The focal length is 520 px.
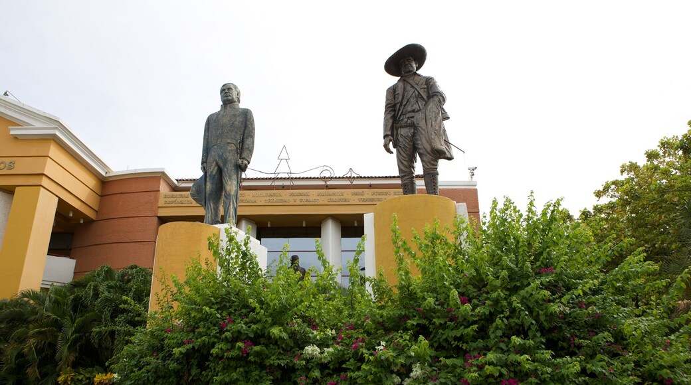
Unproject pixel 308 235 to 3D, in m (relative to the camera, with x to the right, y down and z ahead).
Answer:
(-1.57, 1.82, 22.33)

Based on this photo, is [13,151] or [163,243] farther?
[13,151]

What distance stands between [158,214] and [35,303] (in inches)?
360

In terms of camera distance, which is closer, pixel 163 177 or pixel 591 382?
pixel 591 382

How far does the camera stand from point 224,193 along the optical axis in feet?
26.8

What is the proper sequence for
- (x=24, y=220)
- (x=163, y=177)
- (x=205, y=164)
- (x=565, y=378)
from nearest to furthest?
(x=565, y=378) → (x=205, y=164) → (x=24, y=220) → (x=163, y=177)

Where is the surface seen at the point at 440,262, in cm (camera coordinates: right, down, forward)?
(80, 59, 441)

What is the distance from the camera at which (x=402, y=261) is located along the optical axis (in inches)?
184

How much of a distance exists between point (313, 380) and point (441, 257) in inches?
57.6

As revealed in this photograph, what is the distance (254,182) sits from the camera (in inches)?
868

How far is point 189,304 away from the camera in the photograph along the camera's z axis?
487 centimetres

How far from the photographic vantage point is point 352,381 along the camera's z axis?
4117mm

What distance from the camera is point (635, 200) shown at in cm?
1559

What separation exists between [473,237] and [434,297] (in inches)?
35.7

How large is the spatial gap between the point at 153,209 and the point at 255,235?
166 inches

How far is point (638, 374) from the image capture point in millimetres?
3947

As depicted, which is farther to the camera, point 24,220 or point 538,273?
point 24,220

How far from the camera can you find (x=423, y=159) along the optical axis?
7.39m

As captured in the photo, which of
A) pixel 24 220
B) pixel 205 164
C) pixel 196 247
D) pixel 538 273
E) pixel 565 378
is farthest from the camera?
pixel 24 220

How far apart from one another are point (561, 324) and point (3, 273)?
1709 centimetres

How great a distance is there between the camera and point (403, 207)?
6.54 meters

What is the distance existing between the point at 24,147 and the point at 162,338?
16.1 metres

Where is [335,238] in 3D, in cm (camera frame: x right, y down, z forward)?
(-39, 187, 2125)
